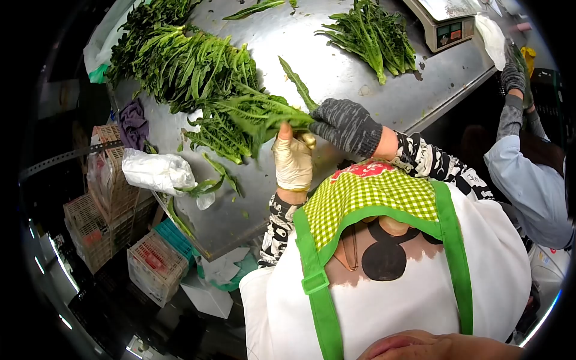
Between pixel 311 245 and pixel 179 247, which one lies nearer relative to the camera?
pixel 311 245

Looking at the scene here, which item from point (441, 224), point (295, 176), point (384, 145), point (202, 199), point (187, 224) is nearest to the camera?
point (441, 224)

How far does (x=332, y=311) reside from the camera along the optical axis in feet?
0.490

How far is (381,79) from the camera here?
0.368 metres

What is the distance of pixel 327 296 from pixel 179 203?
0.600 meters

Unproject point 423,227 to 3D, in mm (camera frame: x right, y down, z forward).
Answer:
(129, 46, 153)

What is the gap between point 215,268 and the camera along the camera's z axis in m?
1.080

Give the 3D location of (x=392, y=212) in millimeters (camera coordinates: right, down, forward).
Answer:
(96, 30, 168)

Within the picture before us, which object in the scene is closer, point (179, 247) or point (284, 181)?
point (284, 181)

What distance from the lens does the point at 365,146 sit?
0.896ft

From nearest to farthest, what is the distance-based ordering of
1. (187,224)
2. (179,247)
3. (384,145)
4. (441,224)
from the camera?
(441,224) < (384,145) < (187,224) < (179,247)

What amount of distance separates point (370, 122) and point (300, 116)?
118 mm

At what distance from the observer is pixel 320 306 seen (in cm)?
15.7

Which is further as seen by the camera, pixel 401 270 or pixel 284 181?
pixel 284 181

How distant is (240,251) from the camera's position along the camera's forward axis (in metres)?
1.059

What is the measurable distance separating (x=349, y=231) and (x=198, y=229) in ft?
1.849

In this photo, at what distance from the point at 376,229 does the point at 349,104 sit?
0.637 ft

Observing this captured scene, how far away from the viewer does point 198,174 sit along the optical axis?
1.691 ft

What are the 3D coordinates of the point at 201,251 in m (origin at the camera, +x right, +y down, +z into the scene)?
(-0.373, 0.267, 0.601)

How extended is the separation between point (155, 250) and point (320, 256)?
1.426 m

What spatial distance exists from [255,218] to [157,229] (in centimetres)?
112.3

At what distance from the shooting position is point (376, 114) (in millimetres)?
424

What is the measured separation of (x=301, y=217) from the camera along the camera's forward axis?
28.7 cm
